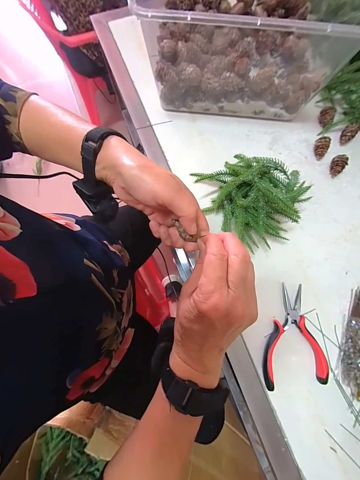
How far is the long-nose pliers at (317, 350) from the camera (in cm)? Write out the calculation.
Opposite edges: (300, 284), (270, 391)
Physical size parallel to the image plane ≈ 15.7 cm
Size in pixels = sqrt((300 - 270)^2 + (391 - 284)^2) = 111 px
Focal length ≈ 190 px
Depth = focal length * physical size / size in pixels = 190 * 15.7 / 111 = 26.9 cm
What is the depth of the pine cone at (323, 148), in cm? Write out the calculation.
Opposite edges: (325, 136), (317, 160)
Physical size parallel to the image plane ≈ 4.5 cm
Size in pixels = sqrt((325 - 317)^2 + (160 - 136)^2) = 25 px
Depth = focal length * physical size / size in pixels = 190 * 4.5 / 25 = 34.2 cm
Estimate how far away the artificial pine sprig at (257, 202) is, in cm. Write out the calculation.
Opposite edges: (194, 182), (305, 183)
Physical size parallel to the image plane ≈ 16.2 cm
Size in pixels = sqrt((305 - 194)^2 + (183 - 182)^2) = 111 px
Depth = focal length * physical size / size in pixels = 190 * 16.2 / 111 = 27.7 cm
